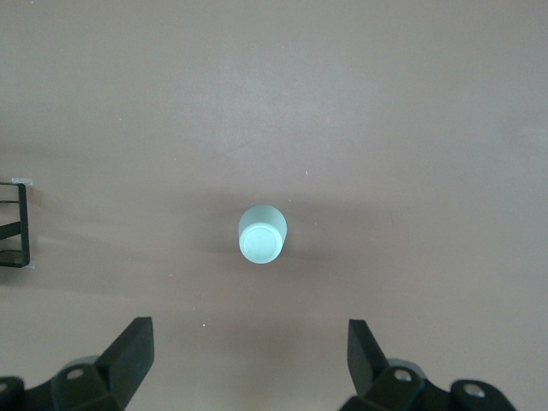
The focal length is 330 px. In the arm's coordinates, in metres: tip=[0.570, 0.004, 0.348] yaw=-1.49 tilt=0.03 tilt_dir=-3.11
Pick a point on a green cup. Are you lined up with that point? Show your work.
Green cup: at (263, 234)
Where the gripper would land: (266, 222)
Offset right in the image ~ -0.004 m
Offset up in the image ~ -0.015 m
Image right, in the arm's axes = (cos(yaw), sin(yaw)) = (cos(-1.49), sin(-1.49)) = (0.081, -0.997)
Image up, in the arm's axes = (-sin(yaw), cos(yaw)) = (0.997, 0.081)
Move = offset right * image right + offset up * image up = -0.004 * (0.081, -0.997) + (-0.015) * (0.997, 0.081) = (-0.015, 0.003) m
Target = tip + move = (0.570, 0.004) + (-0.015, 0.003) = (0.555, 0.007) m
Distance to move = sqrt((-0.015)**2 + 0.003**2) = 0.015 m
Lined up (within 0.02 m)? 0.015 < 0.02, so yes
